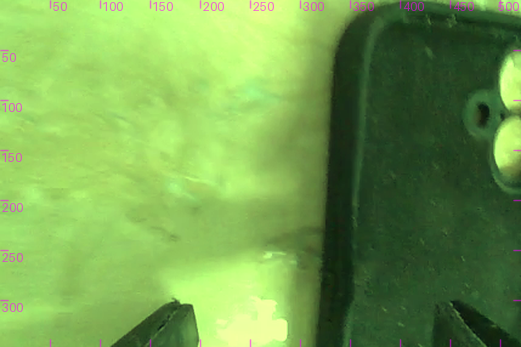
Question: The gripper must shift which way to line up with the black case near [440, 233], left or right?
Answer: right

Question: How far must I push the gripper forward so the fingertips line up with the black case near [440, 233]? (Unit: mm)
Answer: 31 mm

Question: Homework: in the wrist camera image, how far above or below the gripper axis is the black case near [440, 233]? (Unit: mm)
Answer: 2 mm up

